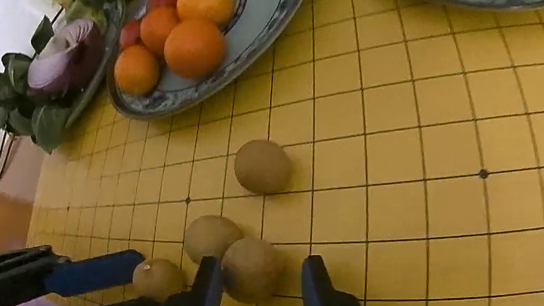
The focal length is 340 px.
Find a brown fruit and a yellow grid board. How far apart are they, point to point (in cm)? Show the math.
Brown fruit: at (253, 265), depth: about 12.3 cm
Yellow grid board: at (478, 184), depth: about 10.9 cm
Difference in the image plane: about 8.9 cm
Depth difference = 12.3 - 10.9 = 1.4 cm
Straight-line distance = sqrt(difference in the image plane^2 + depth difference^2) = sqrt(8.9^2 + 1.4^2) = 9.0 cm
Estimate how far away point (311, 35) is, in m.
0.17
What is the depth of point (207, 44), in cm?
17.2
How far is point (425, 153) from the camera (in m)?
0.12
